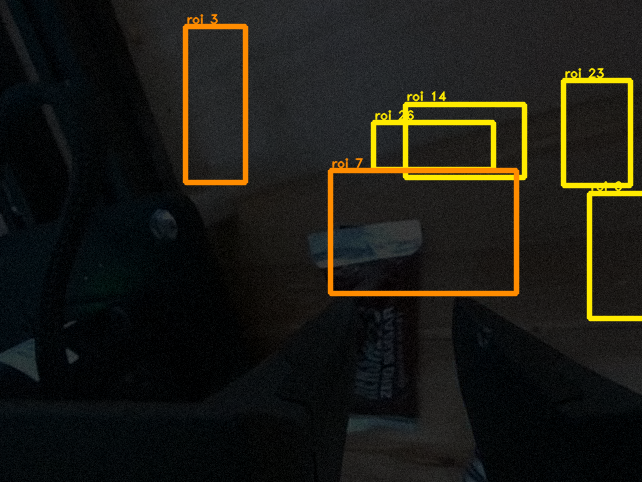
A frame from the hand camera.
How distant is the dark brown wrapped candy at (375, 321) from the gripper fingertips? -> About 19 mm.
